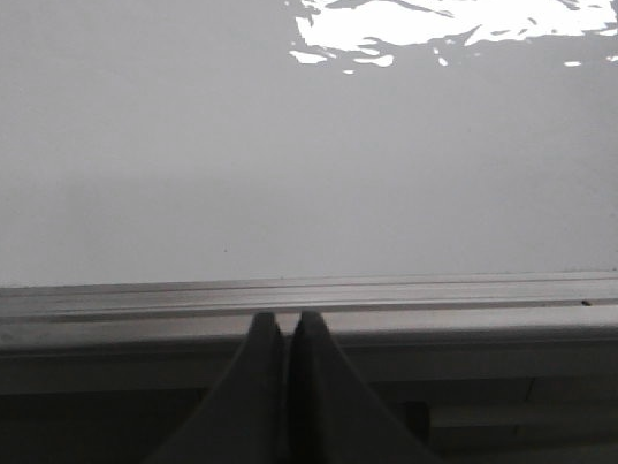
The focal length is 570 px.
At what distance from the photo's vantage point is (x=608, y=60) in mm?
198

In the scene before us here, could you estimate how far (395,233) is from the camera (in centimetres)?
19.0

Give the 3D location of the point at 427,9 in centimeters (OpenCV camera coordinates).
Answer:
(4.2, -7.8, 19.8)

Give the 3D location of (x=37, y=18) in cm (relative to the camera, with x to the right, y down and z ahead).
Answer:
(-9.6, -7.5, 19.3)

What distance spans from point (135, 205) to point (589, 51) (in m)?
0.165

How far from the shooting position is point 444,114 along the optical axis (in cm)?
19.4

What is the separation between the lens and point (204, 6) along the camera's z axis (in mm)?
195

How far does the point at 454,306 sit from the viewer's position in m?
0.187

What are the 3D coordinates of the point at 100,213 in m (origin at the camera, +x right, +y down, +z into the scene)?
(-0.070, -0.006, 0.188)

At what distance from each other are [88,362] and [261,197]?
0.246 feet

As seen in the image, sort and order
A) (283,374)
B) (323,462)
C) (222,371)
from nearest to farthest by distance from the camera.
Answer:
1. (323,462)
2. (283,374)
3. (222,371)

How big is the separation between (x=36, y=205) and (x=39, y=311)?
3.5 cm

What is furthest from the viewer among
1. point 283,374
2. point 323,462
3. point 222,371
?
point 222,371

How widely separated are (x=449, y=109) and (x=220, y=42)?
3.27 inches

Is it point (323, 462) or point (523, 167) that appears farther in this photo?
point (523, 167)

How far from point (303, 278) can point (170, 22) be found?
0.330ft

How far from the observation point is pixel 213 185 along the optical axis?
19.0cm

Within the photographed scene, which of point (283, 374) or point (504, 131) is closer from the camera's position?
point (283, 374)

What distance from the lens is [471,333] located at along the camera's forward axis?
0.183 m

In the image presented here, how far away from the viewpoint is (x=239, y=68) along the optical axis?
19.4 centimetres

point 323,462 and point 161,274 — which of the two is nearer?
point 323,462

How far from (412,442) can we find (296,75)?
0.479 feet

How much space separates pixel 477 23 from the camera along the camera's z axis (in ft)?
0.649
